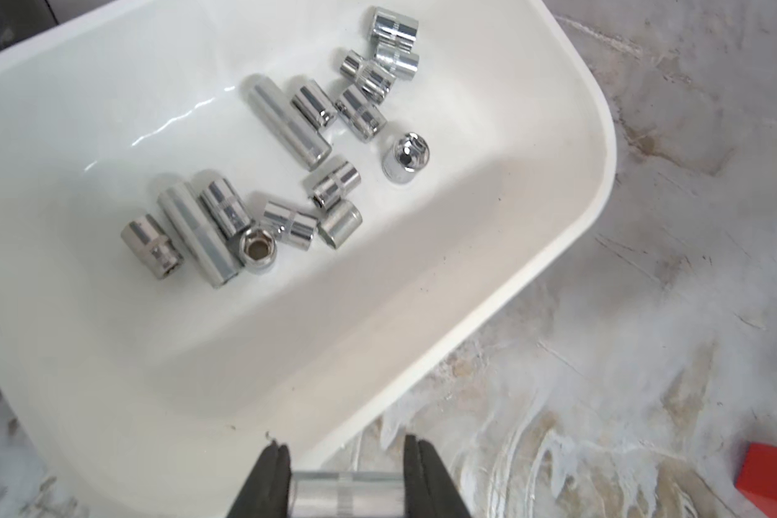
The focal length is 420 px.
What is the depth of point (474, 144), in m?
0.23
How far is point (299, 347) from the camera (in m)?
0.20
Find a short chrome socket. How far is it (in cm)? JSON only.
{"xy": [340, 180], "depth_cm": 21.1}
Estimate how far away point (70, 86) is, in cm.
15.3
